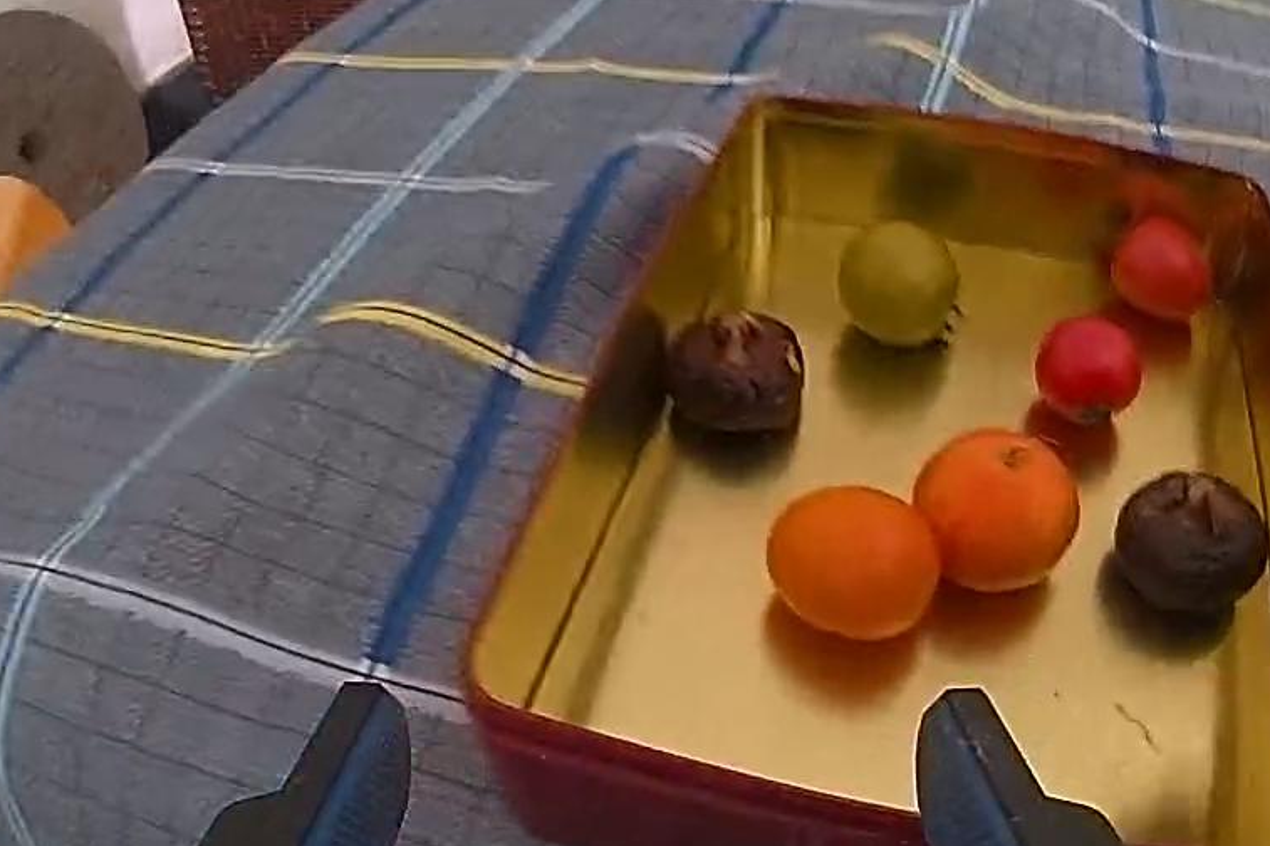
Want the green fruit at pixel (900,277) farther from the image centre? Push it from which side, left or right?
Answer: left
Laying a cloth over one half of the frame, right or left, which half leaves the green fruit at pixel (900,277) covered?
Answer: right
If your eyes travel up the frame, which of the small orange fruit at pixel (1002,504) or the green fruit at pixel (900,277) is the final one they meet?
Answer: the green fruit
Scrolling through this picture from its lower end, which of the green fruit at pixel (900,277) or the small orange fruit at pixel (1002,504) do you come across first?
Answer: the small orange fruit
